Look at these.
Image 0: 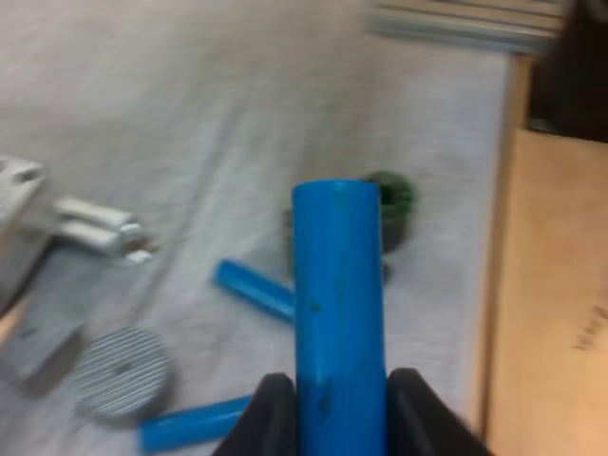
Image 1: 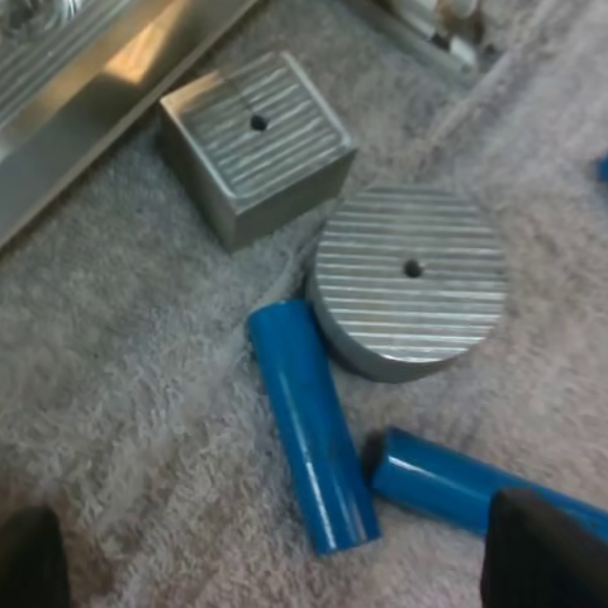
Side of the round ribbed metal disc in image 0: left.
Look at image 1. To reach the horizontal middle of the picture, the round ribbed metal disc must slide left.
